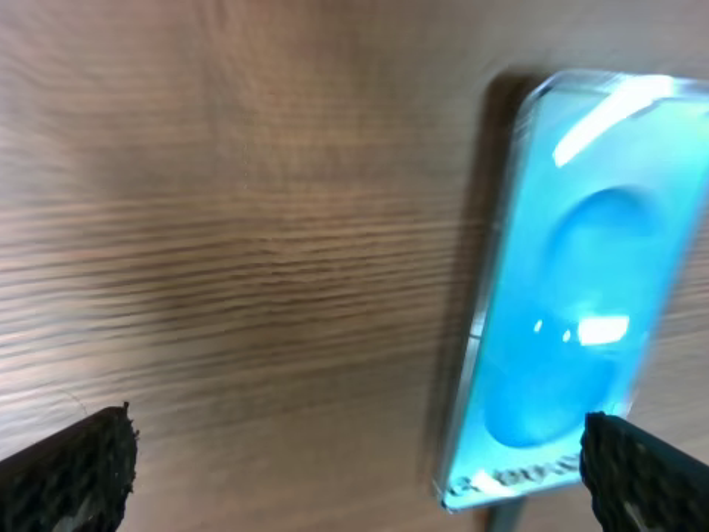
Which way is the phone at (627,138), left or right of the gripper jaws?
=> right
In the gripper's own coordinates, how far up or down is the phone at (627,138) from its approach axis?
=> up: 0.048 m
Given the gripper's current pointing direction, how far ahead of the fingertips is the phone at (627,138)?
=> 0.053 m
